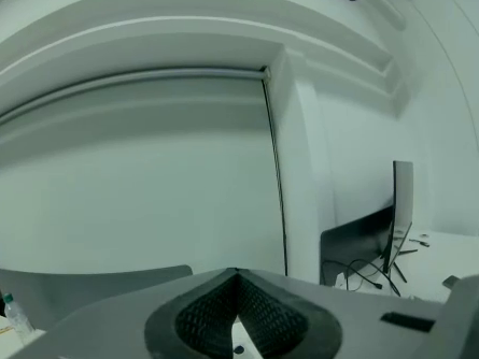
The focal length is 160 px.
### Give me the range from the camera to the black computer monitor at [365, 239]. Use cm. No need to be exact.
57

